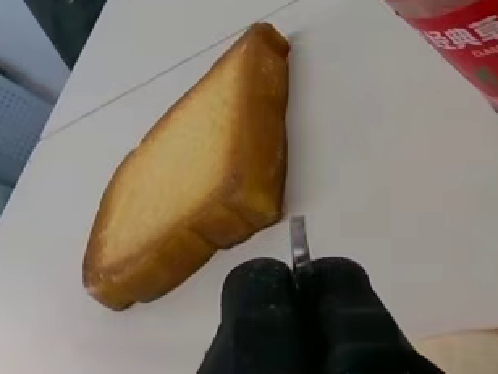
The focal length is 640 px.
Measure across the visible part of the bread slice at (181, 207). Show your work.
Real size ≈ 12.9 cm
Opposite edges: (94, 297), (287, 98)
Apparent size = √((287 − 94)² + (297 − 98)²) = 277 px
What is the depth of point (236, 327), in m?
0.076
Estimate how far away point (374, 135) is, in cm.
22.2
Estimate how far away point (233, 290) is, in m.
0.088
